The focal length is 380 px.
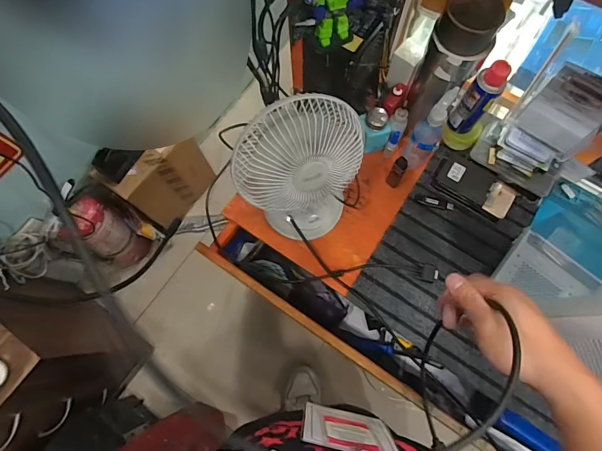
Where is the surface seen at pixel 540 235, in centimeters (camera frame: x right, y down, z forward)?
(45.9, 1.7, 70.9)

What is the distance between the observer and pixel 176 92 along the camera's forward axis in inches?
51.63

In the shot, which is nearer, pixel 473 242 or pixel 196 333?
pixel 473 242

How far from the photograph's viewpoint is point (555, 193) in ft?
2.40

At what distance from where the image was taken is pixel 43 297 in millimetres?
1190

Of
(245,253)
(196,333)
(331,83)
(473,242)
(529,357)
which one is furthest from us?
(196,333)

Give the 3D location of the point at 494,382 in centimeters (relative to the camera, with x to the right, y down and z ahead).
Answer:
(33.2, 26.8, 65.5)

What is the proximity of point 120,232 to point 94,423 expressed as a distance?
55.6 centimetres

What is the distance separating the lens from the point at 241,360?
1455 mm

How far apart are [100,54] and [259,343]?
1086 mm

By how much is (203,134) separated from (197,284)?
585 mm

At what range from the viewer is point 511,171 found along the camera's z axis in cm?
69.9

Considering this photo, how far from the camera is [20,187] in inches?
41.63

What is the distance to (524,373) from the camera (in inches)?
13.38

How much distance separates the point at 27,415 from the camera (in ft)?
3.31

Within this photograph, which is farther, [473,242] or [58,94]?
[58,94]

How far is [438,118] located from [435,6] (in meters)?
0.17

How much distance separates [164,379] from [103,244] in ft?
1.99

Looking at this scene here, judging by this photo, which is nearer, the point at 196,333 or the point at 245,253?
the point at 245,253

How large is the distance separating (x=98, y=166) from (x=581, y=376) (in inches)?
49.02

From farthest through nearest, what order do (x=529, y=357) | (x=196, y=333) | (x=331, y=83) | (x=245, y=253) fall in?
(x=196, y=333), (x=245, y=253), (x=331, y=83), (x=529, y=357)

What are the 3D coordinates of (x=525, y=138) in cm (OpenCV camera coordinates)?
(40.9, -15.9, 66.4)

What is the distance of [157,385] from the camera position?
4.869 ft
